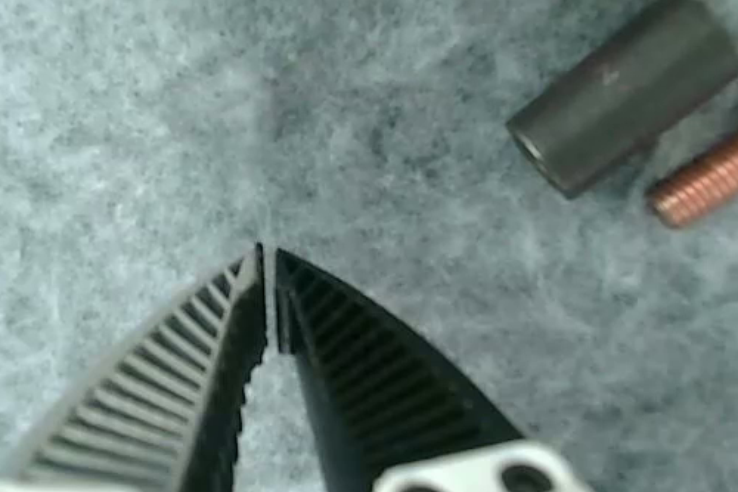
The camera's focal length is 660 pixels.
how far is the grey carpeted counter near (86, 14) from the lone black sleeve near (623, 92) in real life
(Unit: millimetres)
93 millimetres.
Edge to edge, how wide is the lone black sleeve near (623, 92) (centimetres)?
1.7 centimetres.
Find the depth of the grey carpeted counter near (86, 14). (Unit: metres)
0.120 metres.
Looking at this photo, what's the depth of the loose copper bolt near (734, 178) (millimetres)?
114 millimetres.
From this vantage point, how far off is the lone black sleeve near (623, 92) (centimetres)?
10.6 centimetres.
